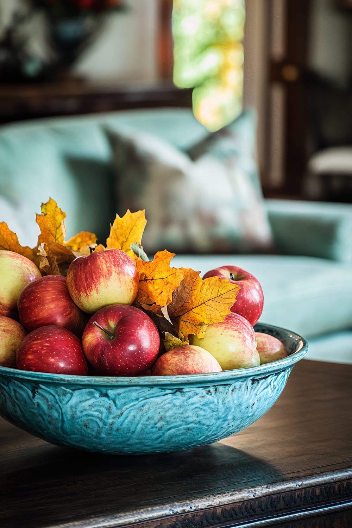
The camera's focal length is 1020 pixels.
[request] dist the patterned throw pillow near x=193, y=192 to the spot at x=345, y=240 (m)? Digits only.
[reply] 0.45
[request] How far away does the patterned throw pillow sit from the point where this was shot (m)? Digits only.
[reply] 2.86
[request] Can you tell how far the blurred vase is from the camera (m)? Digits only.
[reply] 3.96
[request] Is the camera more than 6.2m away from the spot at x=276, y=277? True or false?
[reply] False
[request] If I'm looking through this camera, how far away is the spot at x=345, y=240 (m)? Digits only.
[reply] 2.89
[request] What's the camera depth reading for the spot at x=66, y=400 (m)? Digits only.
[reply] 1.36
